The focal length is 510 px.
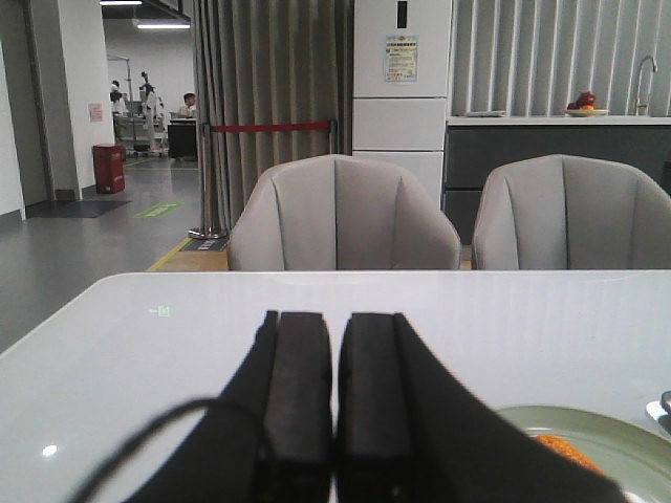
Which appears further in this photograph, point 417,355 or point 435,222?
point 435,222

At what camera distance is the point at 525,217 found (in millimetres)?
1195

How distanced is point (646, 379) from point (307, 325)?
564mm

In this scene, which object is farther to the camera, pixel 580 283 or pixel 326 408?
pixel 580 283

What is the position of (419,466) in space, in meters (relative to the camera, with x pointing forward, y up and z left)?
(0.073, -0.034, -0.012)

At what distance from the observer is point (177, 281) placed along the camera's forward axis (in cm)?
85.7

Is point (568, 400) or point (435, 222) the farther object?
point (435, 222)

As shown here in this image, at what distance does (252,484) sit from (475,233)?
1.12 m

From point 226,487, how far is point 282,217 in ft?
3.62

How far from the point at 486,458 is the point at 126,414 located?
498 mm

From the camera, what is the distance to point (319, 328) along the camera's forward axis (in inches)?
4.06

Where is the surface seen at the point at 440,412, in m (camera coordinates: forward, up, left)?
(0.075, -0.027, -0.015)

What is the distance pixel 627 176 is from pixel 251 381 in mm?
1298

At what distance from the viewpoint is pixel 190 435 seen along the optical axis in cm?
7.2

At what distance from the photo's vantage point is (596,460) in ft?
1.33

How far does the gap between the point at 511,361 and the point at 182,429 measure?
0.36 meters

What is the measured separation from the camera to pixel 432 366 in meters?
0.09

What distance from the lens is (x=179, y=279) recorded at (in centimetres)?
86.9

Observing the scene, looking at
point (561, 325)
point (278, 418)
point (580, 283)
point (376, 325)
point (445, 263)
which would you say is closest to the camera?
point (278, 418)

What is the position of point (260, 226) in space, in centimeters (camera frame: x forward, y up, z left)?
(111.0, 0.3, 16.4)

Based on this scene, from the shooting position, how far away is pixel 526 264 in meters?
1.19

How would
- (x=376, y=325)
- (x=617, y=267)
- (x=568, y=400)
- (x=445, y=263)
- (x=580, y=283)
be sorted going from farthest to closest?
(x=617, y=267), (x=445, y=263), (x=580, y=283), (x=568, y=400), (x=376, y=325)

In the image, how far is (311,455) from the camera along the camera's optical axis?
0.240 ft
